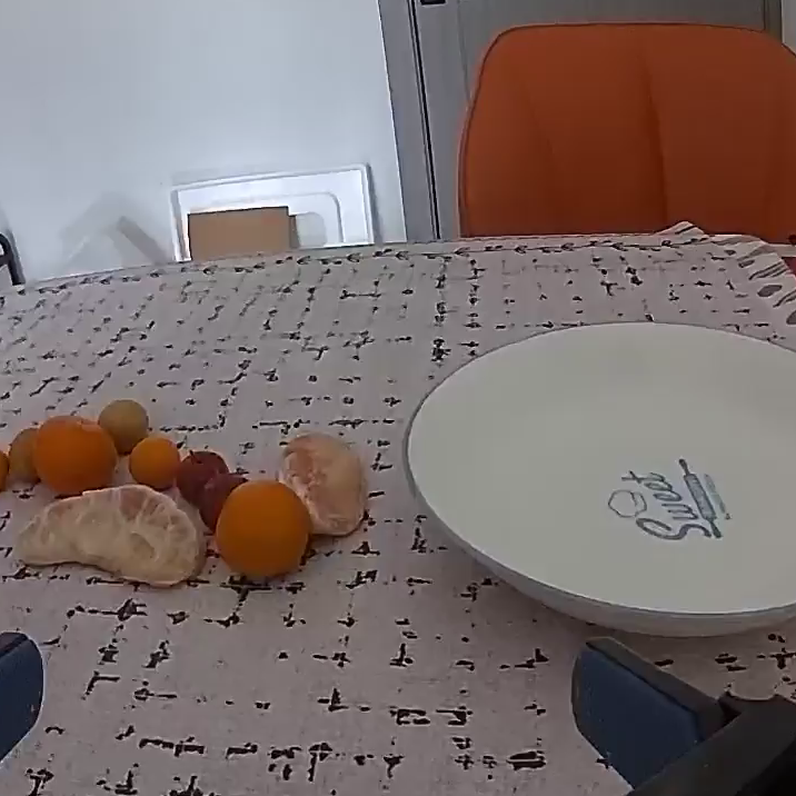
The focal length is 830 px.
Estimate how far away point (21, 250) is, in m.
2.045
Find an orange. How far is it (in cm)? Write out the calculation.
Position in the image: (264, 524)
Endpoints: (263, 480), (263, 577)
Size in the image = 577 − 480 = 97 px
Physical size ≈ 3.7 cm
Depth = focal length × physical size / size in the image = 830 × 3.7 / 97 = 31.7 cm
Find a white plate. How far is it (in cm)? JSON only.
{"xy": [640, 474], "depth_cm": 33.4}
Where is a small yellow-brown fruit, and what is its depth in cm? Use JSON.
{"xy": [127, 424], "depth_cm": 41.7}
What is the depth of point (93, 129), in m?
1.858
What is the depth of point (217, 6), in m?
1.665
